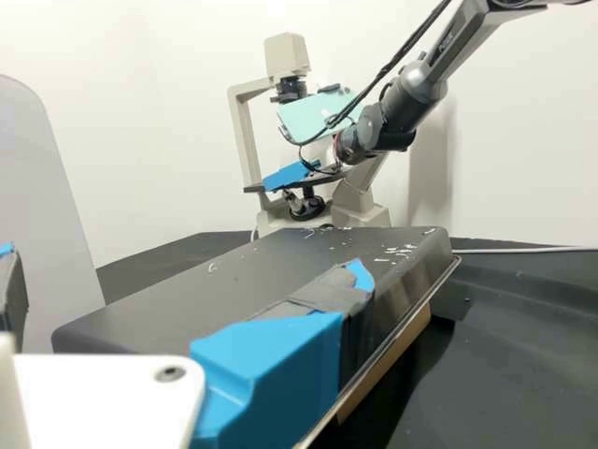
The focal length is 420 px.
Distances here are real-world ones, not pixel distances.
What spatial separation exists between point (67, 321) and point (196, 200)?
916mm

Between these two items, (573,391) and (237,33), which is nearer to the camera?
(573,391)

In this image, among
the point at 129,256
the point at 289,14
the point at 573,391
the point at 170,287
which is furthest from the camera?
the point at 129,256

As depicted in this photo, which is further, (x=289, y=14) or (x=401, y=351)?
(x=289, y=14)

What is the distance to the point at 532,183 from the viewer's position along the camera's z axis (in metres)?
0.737

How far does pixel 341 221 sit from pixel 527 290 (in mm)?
306

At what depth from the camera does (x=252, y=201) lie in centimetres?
117.8

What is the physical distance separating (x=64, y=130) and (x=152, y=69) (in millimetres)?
343

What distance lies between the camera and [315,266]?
43.2 centimetres

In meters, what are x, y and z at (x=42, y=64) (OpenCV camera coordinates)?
(-0.597, -0.380, 0.996)

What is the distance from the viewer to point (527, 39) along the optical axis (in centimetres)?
69.3

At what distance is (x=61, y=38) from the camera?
3.383 ft

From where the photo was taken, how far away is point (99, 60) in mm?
1106

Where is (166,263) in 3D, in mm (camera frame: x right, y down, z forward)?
(-321, 92, 1032)

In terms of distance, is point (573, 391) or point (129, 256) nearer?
point (573, 391)

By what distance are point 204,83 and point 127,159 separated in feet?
0.981

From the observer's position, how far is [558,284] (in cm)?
54.5

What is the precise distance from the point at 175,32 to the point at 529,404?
1.193 metres

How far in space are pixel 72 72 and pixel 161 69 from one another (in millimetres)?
259

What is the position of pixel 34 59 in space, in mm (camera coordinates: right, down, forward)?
(-607, -385, 981)

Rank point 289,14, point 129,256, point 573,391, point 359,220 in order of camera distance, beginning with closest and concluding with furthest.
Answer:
point 573,391 < point 359,220 < point 289,14 < point 129,256

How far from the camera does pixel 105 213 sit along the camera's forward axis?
112.0 cm

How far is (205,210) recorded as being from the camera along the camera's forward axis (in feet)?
4.267
